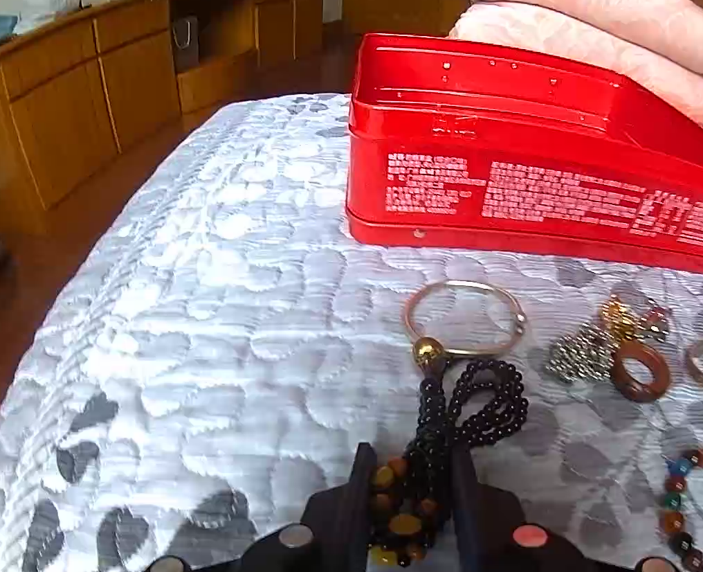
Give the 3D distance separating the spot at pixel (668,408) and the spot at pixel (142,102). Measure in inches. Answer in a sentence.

Measured in 3D, the distance from the spot at pixel (668,408) to the spot at pixel (142,102) is 70.9 in.

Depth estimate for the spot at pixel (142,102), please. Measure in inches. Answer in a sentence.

The spot at pixel (142,102) appears at a camera distance of 56.4 in.

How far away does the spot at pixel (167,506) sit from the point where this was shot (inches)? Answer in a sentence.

Seen from the camera, the spot at pixel (167,506) lies at a depth of 4.4 in.

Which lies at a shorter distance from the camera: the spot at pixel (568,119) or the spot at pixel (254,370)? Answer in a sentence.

For the spot at pixel (568,119) versus the spot at pixel (254,370), closer to the camera is the spot at pixel (254,370).

